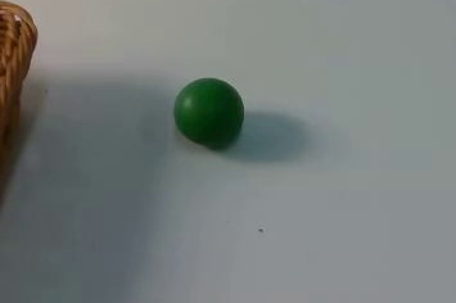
* **the ball depth (from camera) (cm):** 47.5
* **width of the ball in scene (cm):** 4.4
